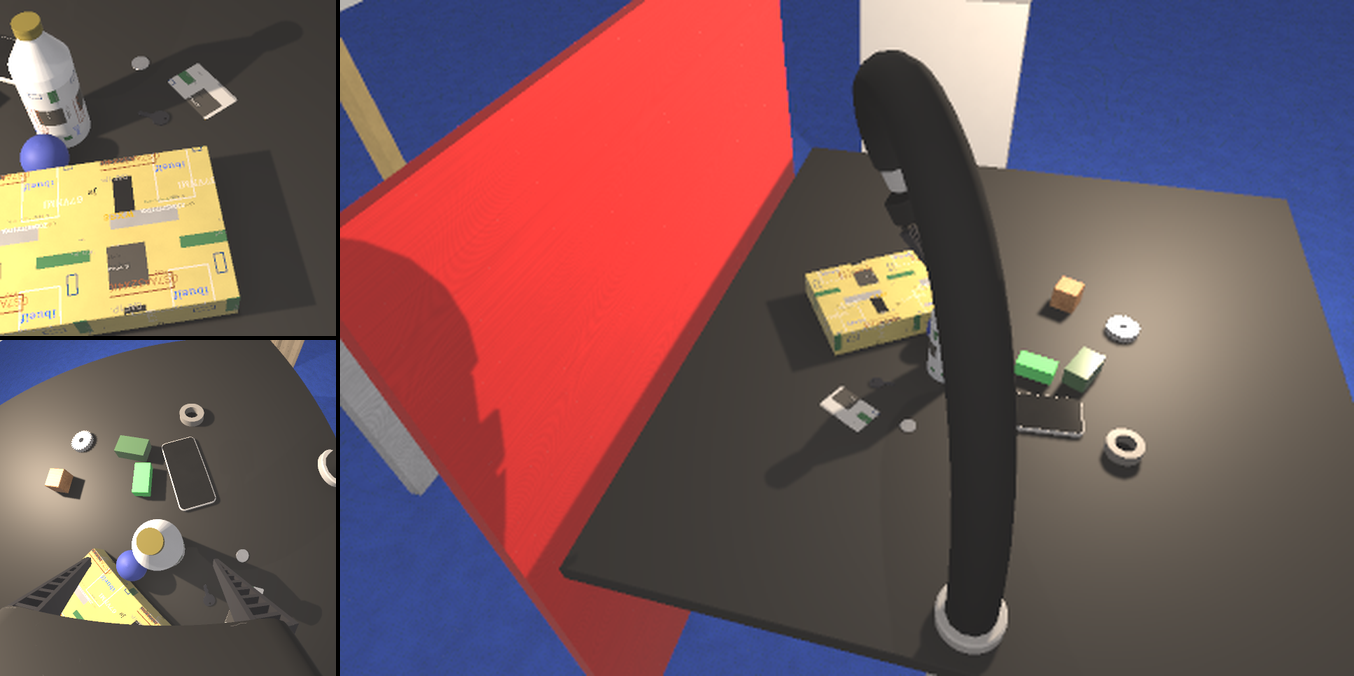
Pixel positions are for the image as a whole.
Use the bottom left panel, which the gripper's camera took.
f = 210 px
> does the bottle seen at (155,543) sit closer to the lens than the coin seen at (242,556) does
yes
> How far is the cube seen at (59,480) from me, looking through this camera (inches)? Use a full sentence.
Measured from the camera, the cube seen at (59,480) is 16.1in away.
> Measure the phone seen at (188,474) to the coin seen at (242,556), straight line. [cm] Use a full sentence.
The segment joining the phone seen at (188,474) and the coin seen at (242,556) has a length of 19.2cm.
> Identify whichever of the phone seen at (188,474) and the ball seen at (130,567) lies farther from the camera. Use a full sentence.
Checking the phone seen at (188,474) against the ball seen at (130,567), the farther from the camera turns out to be the phone.
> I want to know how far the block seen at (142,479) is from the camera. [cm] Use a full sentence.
The distance between the lens and the block seen at (142,479) is 40.6cm.
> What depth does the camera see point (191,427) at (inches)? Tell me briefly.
The range from the camera to point (191,427) is 17.9in.
